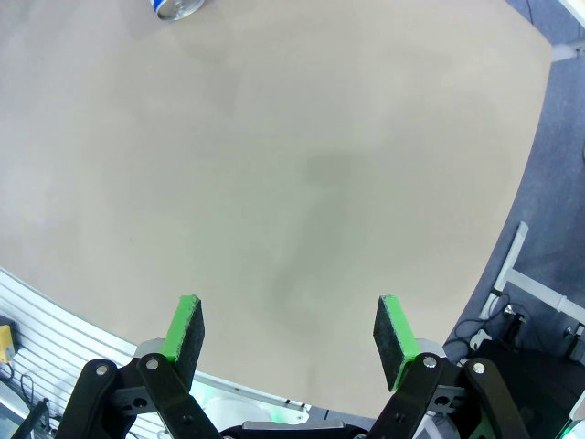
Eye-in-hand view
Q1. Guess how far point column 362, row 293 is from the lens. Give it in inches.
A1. approximately 14.2 in

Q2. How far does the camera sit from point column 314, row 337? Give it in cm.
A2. approximately 36.8 cm

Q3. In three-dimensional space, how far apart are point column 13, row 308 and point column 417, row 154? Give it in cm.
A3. approximately 74.4 cm

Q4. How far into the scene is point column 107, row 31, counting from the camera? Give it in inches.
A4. approximately 11.4 in

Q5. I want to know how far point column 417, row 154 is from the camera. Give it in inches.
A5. approximately 13.2 in

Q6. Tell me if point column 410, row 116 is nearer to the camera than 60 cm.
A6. yes

